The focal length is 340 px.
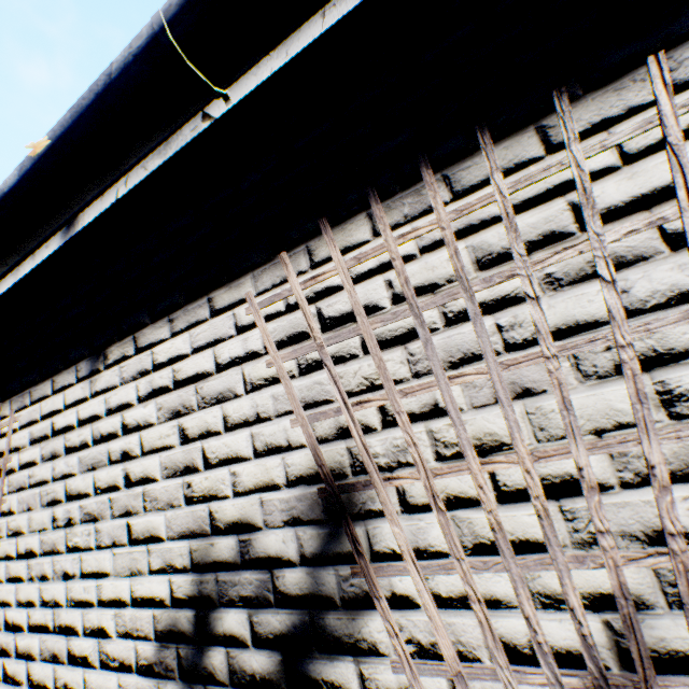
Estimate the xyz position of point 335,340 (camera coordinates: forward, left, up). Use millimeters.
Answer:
(1118, 30, 12)

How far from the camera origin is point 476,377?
91 centimetres

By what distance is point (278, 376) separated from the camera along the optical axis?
1.23 metres

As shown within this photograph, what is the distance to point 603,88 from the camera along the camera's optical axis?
2.86ft

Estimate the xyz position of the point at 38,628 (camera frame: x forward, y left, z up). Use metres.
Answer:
(1.72, 1.53, -1.42)

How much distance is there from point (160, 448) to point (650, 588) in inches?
63.3

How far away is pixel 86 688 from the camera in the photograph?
1.49 metres

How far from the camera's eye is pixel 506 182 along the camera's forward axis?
95cm

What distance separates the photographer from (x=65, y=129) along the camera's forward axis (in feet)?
4.31

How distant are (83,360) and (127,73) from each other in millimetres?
1383

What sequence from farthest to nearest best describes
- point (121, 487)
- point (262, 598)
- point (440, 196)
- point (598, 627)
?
1. point (121, 487)
2. point (262, 598)
3. point (440, 196)
4. point (598, 627)

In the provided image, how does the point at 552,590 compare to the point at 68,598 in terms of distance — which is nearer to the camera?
the point at 552,590

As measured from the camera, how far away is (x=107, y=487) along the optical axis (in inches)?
63.4

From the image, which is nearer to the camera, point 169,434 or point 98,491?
point 169,434

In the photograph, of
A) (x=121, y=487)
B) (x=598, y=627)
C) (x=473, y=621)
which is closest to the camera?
(x=598, y=627)

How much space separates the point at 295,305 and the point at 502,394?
0.73 meters

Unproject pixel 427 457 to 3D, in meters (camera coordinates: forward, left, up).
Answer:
(0.95, -0.23, -0.31)

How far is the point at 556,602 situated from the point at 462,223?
97cm

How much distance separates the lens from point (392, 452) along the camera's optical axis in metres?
1.00

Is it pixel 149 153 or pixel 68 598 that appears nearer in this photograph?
pixel 149 153

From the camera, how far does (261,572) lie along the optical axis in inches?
45.6

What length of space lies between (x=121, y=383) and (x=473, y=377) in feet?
5.28

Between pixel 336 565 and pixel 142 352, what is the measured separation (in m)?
1.26
